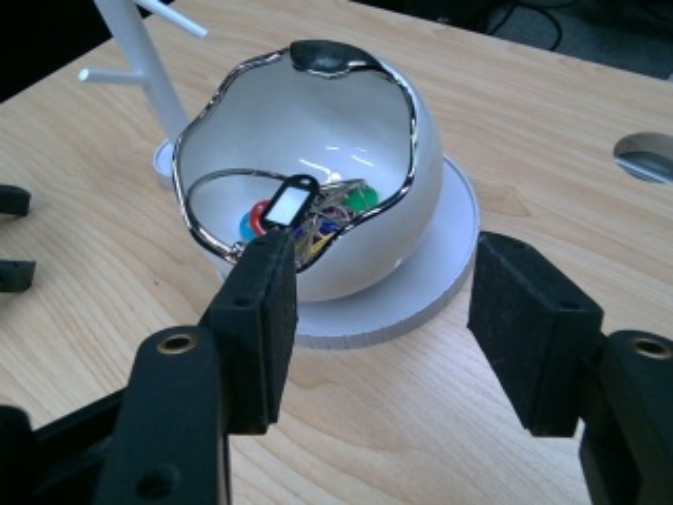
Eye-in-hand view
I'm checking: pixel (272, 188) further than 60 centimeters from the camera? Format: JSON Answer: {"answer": false}
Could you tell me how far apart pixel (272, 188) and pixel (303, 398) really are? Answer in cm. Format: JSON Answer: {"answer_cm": 12.0}
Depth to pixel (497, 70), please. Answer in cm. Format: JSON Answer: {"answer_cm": 37.8}
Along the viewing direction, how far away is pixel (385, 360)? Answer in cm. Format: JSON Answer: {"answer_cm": 24.4}
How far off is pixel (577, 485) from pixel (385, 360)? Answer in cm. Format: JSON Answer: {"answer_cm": 10.2}
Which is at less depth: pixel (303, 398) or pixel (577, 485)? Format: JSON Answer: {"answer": "pixel (577, 485)"}
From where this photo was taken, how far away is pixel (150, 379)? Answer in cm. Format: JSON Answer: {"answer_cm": 6.3}
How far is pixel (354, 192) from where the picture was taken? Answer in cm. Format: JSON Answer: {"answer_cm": 27.2}
